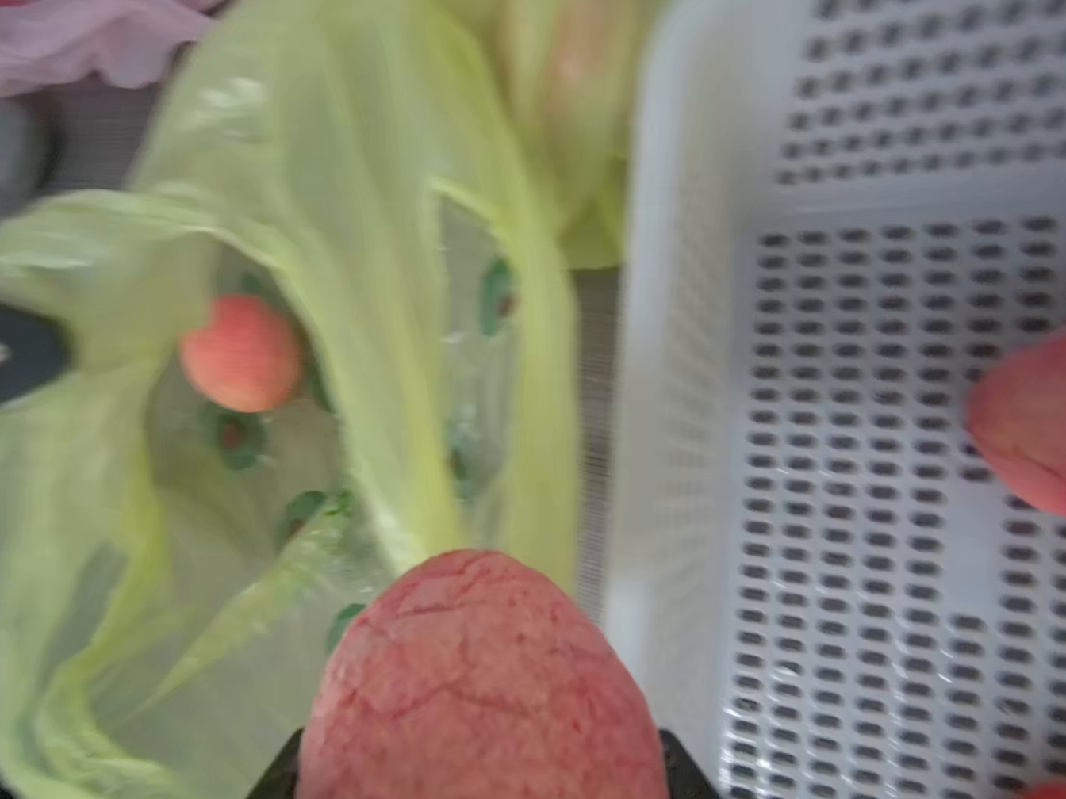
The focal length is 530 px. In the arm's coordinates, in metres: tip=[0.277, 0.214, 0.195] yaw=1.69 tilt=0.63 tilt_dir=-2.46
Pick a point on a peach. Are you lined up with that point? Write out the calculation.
Peach: at (484, 713)
Spot straight below the gripper: (503, 757)
Offset right in the image ≈ 0.008 m, ignoring height (the point only appears left of the landing spot because of the viewpoint)
Offset up in the image ≈ 0.017 m
Image right, in the arm's axes = (cos(yaw), sin(yaw)) = (cos(1.69), sin(1.69)) = (-0.119, 0.993)
Image up, in the arm's axes = (-sin(yaw), cos(yaw)) = (-0.993, -0.119)
Move = offset right × image right + offset up × image up = 0.008 × (-0.119, 0.993) + 0.017 × (-0.993, -0.119) = (-0.018, 0.006) m
New position = tip + move = (0.277, 0.214) + (-0.018, 0.006) = (0.259, 0.220) m
Length of the move = √((-0.018)² + 0.006²) = 0.019 m
Lined up (within 0.02 m)? 0.019 < 0.02, so yes
